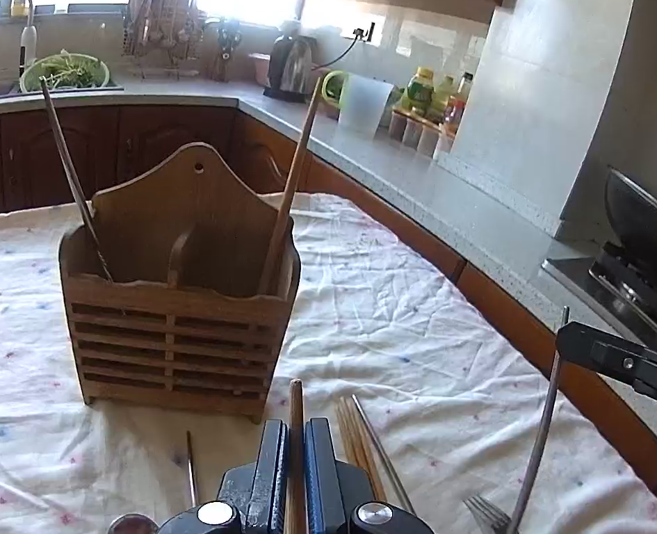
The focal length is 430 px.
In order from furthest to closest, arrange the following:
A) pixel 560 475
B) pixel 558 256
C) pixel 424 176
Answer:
pixel 424 176 > pixel 558 256 > pixel 560 475

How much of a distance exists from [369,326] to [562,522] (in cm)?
28.3

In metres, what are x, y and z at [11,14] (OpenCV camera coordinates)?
(-1.102, -0.983, 1.041)

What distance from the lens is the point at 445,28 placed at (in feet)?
4.077

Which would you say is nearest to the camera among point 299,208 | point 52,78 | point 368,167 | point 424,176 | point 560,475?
point 560,475

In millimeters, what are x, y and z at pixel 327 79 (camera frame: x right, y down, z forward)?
(6, -507, 1083)

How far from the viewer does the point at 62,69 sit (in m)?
1.113

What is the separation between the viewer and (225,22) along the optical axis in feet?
4.653

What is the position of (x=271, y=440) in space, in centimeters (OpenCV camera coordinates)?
(-1.4, 4.5, 10.4)

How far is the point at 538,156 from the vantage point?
834 millimetres

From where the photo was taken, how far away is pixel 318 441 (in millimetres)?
101

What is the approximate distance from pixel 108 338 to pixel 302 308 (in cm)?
23.6

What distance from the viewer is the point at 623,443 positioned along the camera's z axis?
418mm

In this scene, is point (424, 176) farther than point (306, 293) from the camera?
Yes

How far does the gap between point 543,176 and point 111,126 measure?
3.649 ft

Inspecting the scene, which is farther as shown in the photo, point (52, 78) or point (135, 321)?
point (52, 78)

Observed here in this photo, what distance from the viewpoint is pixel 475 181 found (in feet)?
3.218

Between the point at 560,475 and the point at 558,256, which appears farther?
the point at 558,256

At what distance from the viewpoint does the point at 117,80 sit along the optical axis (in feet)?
3.985

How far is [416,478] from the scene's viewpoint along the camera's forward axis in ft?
0.988

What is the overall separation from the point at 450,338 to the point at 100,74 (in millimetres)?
1325

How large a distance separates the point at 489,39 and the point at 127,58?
1.214m

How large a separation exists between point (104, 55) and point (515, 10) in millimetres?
1383
